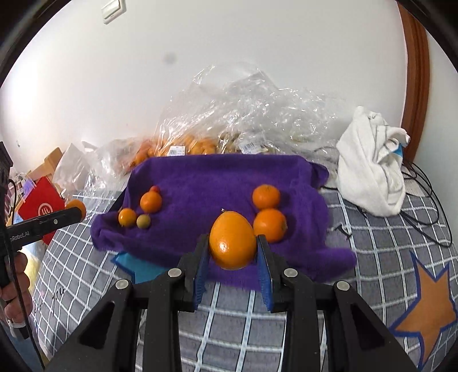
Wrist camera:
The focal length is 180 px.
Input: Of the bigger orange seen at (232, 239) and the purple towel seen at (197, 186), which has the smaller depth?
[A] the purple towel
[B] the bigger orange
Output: B
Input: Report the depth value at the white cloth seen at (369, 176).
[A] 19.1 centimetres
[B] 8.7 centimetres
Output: A
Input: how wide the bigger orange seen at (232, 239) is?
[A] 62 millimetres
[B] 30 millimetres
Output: B
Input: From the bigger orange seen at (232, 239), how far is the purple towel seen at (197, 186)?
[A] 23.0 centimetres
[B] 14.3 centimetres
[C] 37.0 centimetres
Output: A
